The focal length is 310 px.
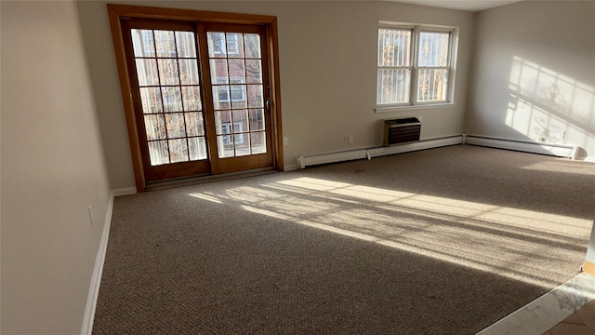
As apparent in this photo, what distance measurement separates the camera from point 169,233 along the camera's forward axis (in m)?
2.62

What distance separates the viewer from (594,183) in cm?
358

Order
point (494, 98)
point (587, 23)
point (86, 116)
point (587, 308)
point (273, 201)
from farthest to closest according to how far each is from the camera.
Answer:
point (494, 98) > point (587, 23) > point (273, 201) > point (86, 116) > point (587, 308)

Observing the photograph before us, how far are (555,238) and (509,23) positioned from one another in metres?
4.43

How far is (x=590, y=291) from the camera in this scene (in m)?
1.76

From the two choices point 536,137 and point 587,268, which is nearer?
point 587,268

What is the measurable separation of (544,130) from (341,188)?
386 cm

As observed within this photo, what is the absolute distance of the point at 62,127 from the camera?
69.9 inches

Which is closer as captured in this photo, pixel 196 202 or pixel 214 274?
pixel 214 274

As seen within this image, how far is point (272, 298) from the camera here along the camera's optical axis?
70.1 inches

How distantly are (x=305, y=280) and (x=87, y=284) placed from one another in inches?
49.7

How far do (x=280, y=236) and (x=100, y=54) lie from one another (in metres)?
2.77

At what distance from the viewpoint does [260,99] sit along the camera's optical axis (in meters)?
4.31

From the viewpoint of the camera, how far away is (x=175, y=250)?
2334mm

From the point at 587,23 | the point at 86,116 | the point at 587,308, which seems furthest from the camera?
the point at 587,23

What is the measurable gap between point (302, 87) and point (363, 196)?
1.89 meters

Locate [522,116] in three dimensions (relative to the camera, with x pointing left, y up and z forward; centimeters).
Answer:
(-387, 87, 527)

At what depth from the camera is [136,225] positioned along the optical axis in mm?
2777

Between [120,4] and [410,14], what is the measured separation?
4.21 m

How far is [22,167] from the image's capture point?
3.60 feet

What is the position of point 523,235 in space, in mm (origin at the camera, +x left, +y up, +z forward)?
(-1802, -544, 2434)

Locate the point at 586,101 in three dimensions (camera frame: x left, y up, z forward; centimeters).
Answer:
(-427, 97, 452)

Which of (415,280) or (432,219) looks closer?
(415,280)
